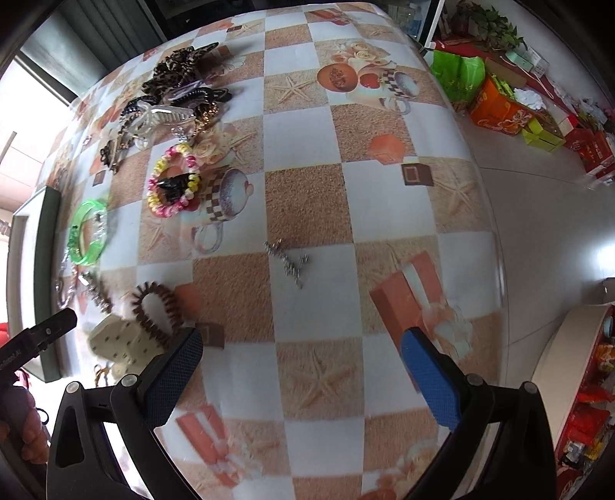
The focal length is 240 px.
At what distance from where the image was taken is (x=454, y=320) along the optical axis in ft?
0.481

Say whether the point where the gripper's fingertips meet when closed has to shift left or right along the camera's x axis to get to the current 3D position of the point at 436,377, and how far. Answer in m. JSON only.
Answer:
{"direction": "right", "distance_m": 0.050}

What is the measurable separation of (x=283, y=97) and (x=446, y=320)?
9.65 inches

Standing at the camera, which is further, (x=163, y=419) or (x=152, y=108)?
(x=152, y=108)

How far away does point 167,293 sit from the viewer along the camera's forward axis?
167 millimetres

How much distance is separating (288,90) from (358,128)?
0.087 m

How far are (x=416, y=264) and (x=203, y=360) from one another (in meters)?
0.179

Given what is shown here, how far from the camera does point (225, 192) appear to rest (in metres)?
0.183

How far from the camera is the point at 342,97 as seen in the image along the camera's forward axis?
7.22 inches

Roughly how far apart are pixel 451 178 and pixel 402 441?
22.2 centimetres

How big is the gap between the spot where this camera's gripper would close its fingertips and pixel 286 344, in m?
0.043

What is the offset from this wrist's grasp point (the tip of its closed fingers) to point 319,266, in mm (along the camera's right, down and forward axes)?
(12, -33, 39)

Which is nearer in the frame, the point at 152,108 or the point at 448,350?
the point at 448,350

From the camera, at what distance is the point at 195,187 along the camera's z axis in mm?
172

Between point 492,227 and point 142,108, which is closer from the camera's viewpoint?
point 492,227

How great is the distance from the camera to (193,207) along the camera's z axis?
0.604ft

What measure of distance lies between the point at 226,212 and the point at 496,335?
0.811 ft

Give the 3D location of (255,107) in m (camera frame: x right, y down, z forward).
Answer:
(-0.045, -0.151, 0.193)

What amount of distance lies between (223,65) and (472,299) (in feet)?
1.212

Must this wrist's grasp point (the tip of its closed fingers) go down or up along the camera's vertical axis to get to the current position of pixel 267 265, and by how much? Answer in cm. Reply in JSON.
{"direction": "up", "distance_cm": 3.4}

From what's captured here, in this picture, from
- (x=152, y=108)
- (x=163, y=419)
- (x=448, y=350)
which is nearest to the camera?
(x=163, y=419)

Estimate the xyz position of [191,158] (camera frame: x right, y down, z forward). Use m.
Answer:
(-0.093, -0.088, 0.172)

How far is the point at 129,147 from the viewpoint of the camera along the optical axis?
0.205m

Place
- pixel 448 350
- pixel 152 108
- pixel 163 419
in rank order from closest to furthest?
1. pixel 163 419
2. pixel 448 350
3. pixel 152 108

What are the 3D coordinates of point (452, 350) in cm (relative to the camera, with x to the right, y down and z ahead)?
(11.4, 6.6, 14.3)

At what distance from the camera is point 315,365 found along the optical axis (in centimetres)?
15.9

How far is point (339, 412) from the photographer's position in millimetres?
152
